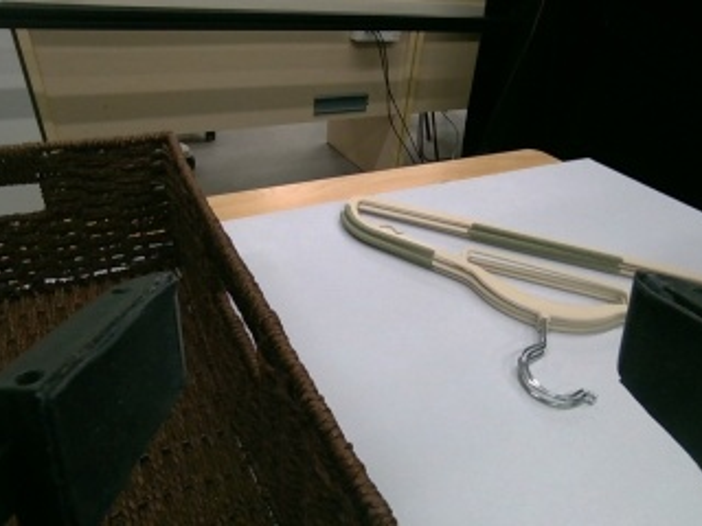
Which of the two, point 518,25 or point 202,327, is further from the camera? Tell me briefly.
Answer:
Farther: point 518,25
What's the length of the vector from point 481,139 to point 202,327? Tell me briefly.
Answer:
Estimated: 151.4 cm.
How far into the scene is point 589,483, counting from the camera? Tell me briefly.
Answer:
27.8 cm.
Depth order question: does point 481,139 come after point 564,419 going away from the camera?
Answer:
Yes.
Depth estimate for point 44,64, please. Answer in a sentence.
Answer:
I'd estimate 120.5 cm.
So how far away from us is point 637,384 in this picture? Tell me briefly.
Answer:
8.5 cm.
